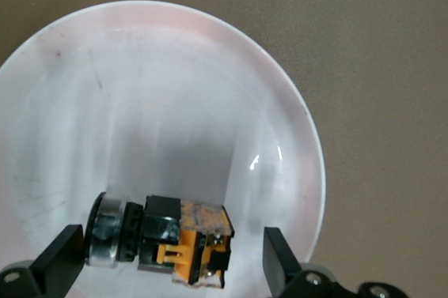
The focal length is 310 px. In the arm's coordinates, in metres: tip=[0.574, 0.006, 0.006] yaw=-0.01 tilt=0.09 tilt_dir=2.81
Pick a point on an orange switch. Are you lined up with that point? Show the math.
Orange switch: pixel (187, 244)
Going straight down, the gripper lands at: (176, 234)
Error right in the image ≈ 0.008 m
Error up in the image ≈ 0.006 m (as if seen from straight overhead; perspective puts the point's pixel below the landing spot)
Image right, in the arm's axes = (cos(yaw), sin(yaw)) = (cos(-0.01), sin(-0.01)) = (1.000, -0.010)
Image up, in the arm's axes = (-sin(yaw), cos(yaw)) = (0.010, 1.000)
Move = error right * image right + error up * image up = 0.008 * (1.000, -0.010) + 0.006 * (0.010, 1.000) = (0.008, 0.006) m
New position = tip + move = (0.574, 0.006) + (0.008, 0.006) = (0.582, 0.012) m
Length of the move = sqrt(0.008^2 + 0.006^2) = 0.010 m
Lined up (within 0.02 m)? 0.010 < 0.02, so yes
